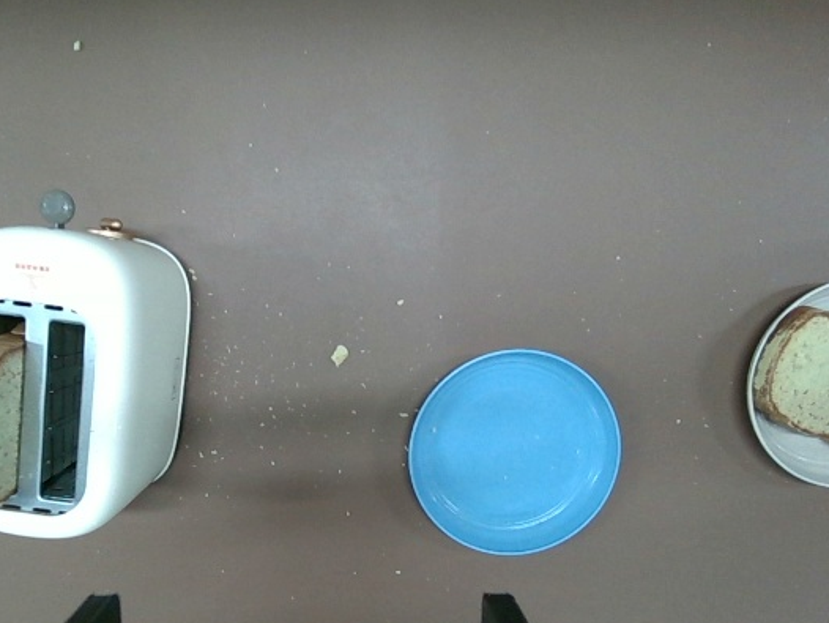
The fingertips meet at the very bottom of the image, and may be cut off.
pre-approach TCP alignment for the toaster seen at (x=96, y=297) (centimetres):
15.6 left, 9.3 up
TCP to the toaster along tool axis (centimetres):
25.7
